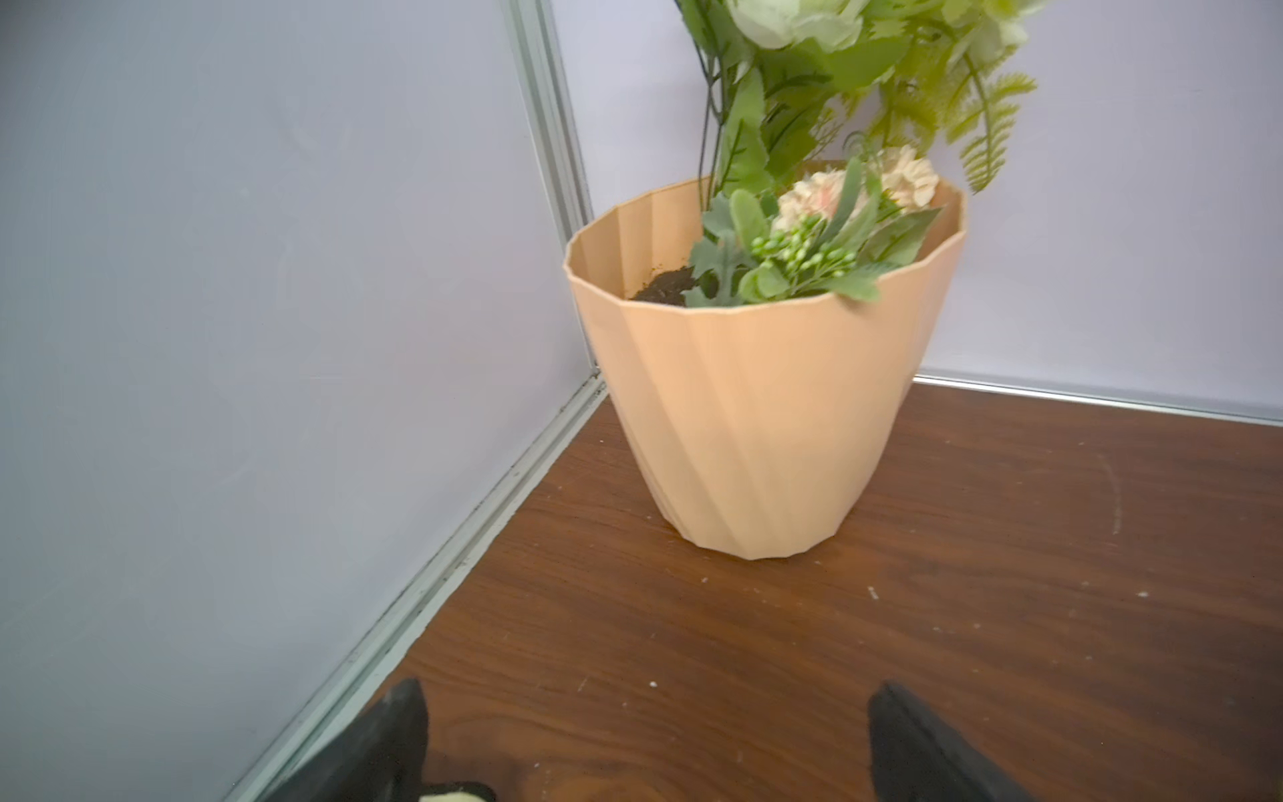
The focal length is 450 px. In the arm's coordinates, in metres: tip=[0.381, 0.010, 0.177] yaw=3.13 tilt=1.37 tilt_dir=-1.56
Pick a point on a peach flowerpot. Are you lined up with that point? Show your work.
Peach flowerpot: at (756, 416)
Going straight down, the gripper lands: below the image
Error right in the image ≈ 0.048 m
Error up in the image ≈ 0.118 m
Image right, in the arm's axes = (cos(yaw), sin(yaw)) = (cos(3.13), sin(3.13)) = (-1.000, 0.012)
Image up, in the arm's axes = (-sin(yaw), cos(yaw)) = (-0.012, -1.000)
Move = error right × image right + error up × image up = 0.048 × (-1.000, 0.012) + 0.118 × (-0.012, -1.000) = (-0.049, -0.117) m
Target = tip + move = (0.381, 0.010) + (-0.049, -0.117) = (0.332, -0.107) m
Distance to move = √((-0.049)² + (-0.117)²) = 0.127 m
Lined up (within 0.02 m)? 0.127 ≥ 0.02, so no
